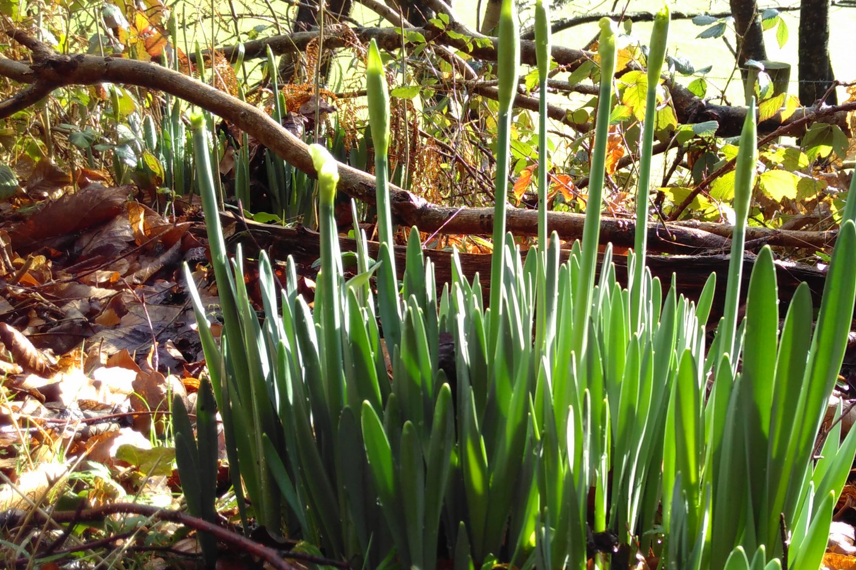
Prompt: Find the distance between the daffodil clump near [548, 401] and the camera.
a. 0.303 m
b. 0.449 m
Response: b.

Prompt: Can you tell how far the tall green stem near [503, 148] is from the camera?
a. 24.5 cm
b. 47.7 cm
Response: b.

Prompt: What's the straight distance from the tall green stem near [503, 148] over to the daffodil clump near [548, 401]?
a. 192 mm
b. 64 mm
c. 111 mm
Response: c.

